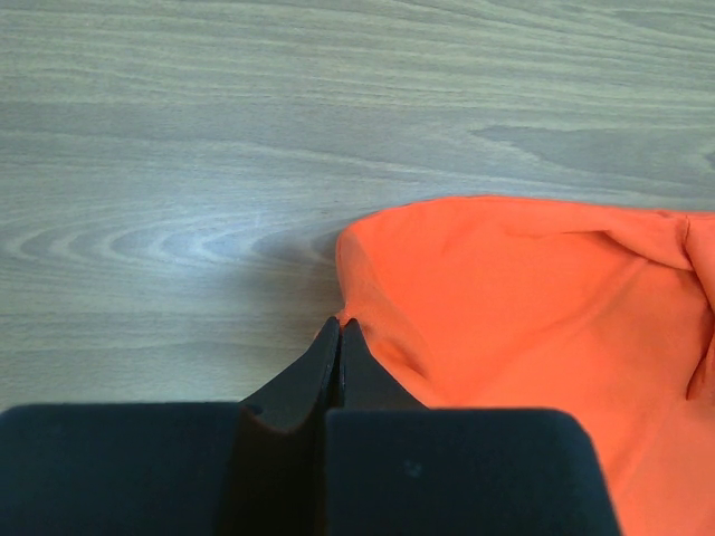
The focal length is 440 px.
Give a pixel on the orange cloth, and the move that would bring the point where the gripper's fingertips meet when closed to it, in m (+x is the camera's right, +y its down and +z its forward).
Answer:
(536, 313), offset (0.126, 0.010, 0.148)

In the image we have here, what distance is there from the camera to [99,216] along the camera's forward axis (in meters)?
0.241

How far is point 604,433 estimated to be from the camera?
0.310 m

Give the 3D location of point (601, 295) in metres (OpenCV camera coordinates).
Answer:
(0.170, 0.015, 0.307)

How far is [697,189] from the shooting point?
0.325 metres

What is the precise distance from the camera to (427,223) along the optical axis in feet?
0.904

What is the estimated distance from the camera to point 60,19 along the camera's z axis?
0.234 metres

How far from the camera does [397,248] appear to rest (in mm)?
273

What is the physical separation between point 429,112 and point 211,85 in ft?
0.437

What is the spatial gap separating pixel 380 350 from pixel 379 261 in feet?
0.176

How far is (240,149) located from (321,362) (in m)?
0.190

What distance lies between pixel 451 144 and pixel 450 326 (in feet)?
0.388

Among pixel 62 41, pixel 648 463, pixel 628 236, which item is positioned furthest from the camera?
pixel 648 463

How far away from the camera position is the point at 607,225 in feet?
0.972

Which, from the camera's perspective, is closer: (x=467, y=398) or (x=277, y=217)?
(x=277, y=217)

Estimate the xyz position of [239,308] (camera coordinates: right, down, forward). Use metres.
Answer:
(-0.072, 0.020, 0.258)

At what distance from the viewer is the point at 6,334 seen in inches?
9.16

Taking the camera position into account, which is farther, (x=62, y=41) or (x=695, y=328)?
(x=695, y=328)
